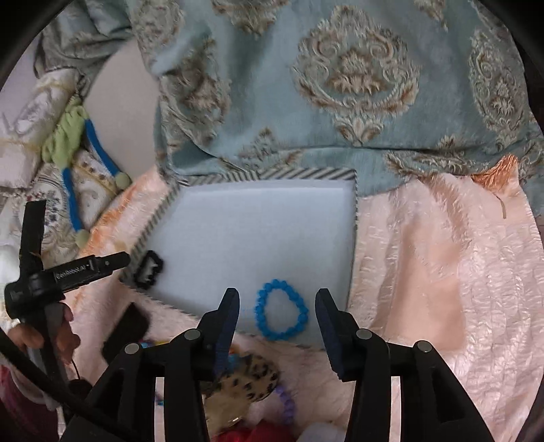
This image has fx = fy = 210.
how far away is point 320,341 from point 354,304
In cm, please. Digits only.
5.0

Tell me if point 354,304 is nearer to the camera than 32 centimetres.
Yes.

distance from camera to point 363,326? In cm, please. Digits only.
17.9

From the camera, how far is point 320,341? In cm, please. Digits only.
18.1

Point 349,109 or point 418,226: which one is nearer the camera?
point 418,226

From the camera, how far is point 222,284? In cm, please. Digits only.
24.8

